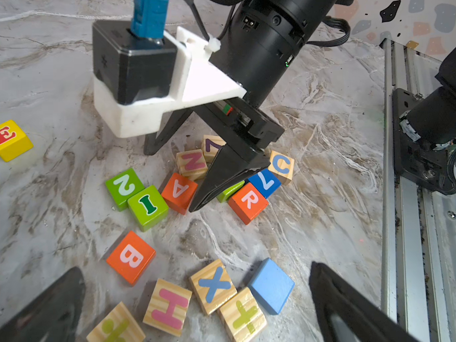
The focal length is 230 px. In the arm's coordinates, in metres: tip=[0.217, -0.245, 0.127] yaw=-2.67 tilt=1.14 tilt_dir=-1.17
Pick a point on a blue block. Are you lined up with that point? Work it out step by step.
Blue block: pixel (271, 285)
Going straight down, the gripper lands at: (179, 305)
Gap right in the image ≈ 0.078 m
Gap up in the image ≈ 0.014 m
Image right, in the arm's axes = (cos(yaw), sin(yaw)) = (cos(-2.67), sin(-2.67)) = (-0.891, -0.454)
Image up, in the arm's axes = (-sin(yaw), cos(yaw)) = (0.454, -0.891)
Move = gap right × image right + gap up × image up = 0.078 × (-0.891, -0.454) + 0.014 × (0.454, -0.891) = (-0.063, -0.048) m
New position = tip + move = (0.217, -0.245) + (-0.063, -0.048) = (0.154, -0.293) m
Length of the move = √((-0.063)² + (-0.048)²) = 0.079 m
Lined up (within 0.02 m)? 0.079 ≥ 0.02, so no
